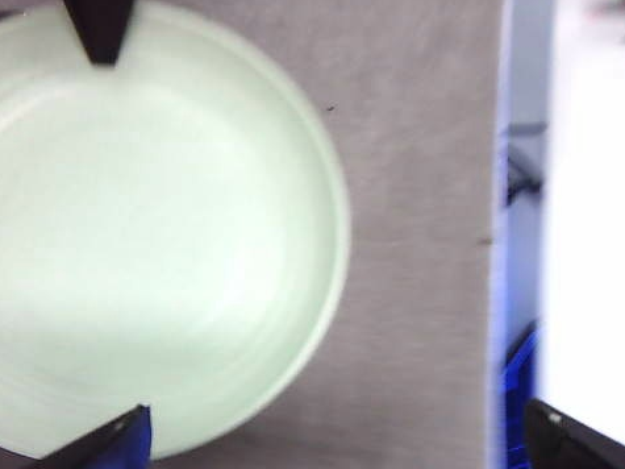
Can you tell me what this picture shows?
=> A pale green round dish sits on a greyish-brown surface, with dark gripper parts at the edges and a bright white area and some blue on the right.
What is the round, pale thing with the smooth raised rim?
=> It looks like a plate or shallow bowl.
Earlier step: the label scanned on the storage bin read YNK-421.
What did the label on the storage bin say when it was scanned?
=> YNK-421
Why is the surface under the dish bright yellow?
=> It isn't yellow; the surface is a dull greyish brown.
how much do we translate the arm in the plane perpendicular to the gripper's axis to target the green plate at (117, 228)
I need it in millimeters. Answer in JSON. Use signs: + is right and down.
=> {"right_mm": -92, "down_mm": -13}
What's the depth to the green plate at (117, 228) (millimeters)? Answer in JSON.
=> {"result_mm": 249}
